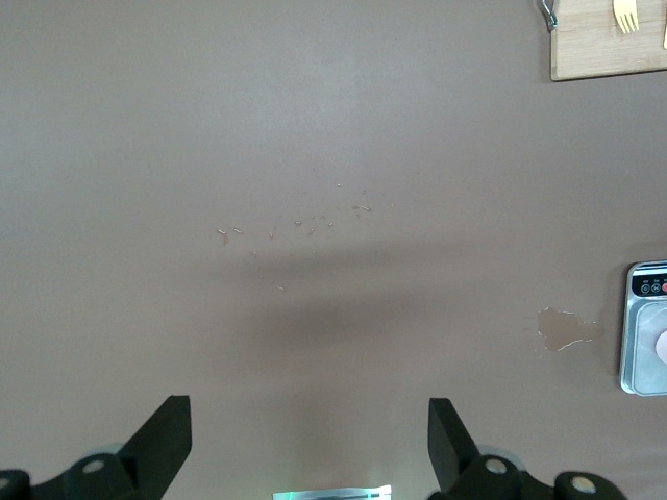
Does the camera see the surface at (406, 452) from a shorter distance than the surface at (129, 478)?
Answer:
No.
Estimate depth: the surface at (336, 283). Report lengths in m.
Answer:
0.583 m.
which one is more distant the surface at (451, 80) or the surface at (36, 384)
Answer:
The surface at (36, 384).
